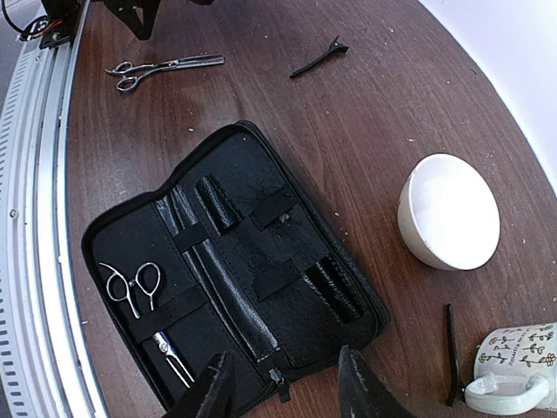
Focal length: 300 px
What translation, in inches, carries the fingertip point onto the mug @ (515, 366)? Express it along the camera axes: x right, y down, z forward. (8.6, 3.7, 3.8)
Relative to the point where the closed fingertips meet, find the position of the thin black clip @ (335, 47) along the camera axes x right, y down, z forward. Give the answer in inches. (2.9, -11.2, 11.4)
